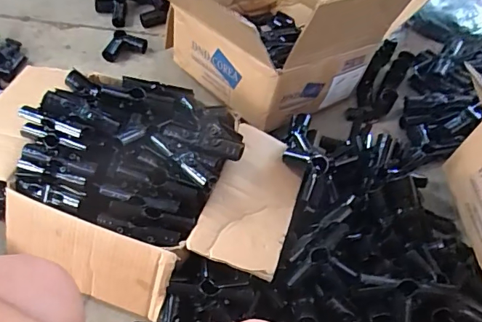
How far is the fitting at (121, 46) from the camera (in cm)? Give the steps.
Edge pixels: (103, 49), (147, 49)
Real size ≈ 10.6 cm
Size in the image = 147 − 103 = 44 px
Focal length ≈ 450 px
Distance = focal length × real size ÷ size in the image = 450 × 10.6 ÷ 44 = 108.4 cm
